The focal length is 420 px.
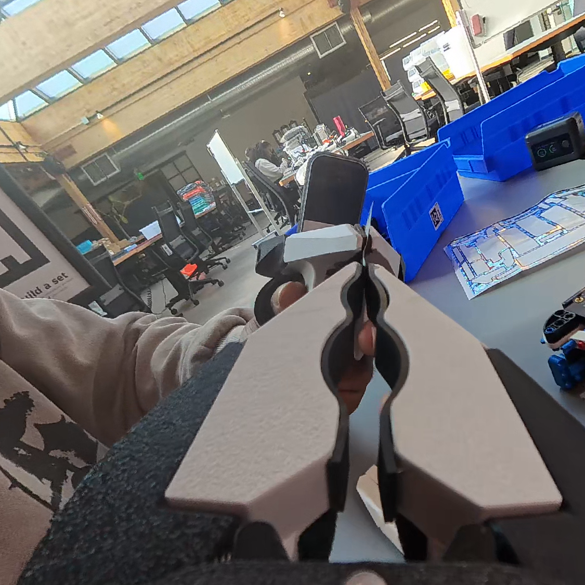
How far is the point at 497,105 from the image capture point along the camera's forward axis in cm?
78.6

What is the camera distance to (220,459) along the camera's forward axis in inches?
2.85

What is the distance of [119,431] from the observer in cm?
40.6

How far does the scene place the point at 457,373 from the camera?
0.270 feet

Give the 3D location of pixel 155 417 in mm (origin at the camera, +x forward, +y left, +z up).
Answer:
(83, 24, -23)

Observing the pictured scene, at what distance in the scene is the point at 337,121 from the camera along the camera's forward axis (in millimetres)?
3932

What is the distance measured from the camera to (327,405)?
0.079 metres

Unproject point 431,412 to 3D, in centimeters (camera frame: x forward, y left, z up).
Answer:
(7.5, -2.6, -2.3)

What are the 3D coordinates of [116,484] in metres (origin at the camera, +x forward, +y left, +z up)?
(0.072, 0.027, -0.030)

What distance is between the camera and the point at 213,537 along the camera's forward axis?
0.061 meters

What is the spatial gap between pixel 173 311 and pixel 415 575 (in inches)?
203.47

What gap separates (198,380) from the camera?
0.296 ft

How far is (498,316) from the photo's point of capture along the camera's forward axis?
33.5 cm
